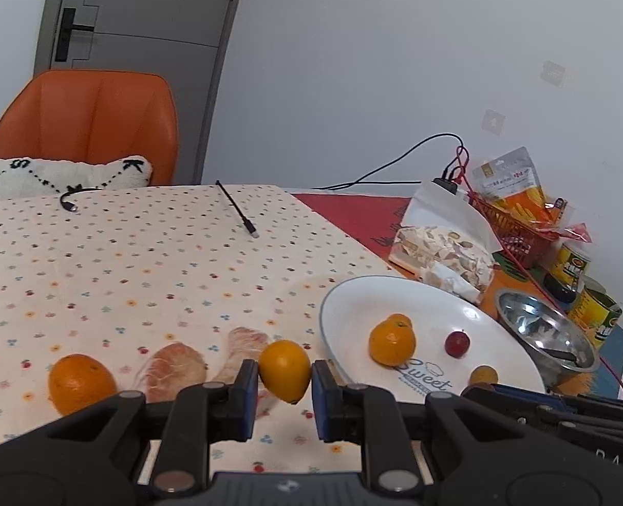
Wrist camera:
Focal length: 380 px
From where the picture was taken, the spot at pixel (586, 242) is about 63.2 centimetres away.
From where the picture was taken, the spot at pixel (130, 161) is about 76.1 centimetres away.
From where the picture was taken, the spot at pixel (100, 368) is about 18.5 centimetres away.
From where the picture was taken, the spot at pixel (209, 361) is about 26.0 centimetres away.
From where the picture was taken, the spot at pixel (442, 458) is about 7.6 centimetres away.
From where the picture was taken, the spot at pixel (342, 75) is about 114.6 centimetres away.
The segment joining the spot at pixel (130, 161) and the spot at pixel (100, 368) has a length of 69.4 centimetres.
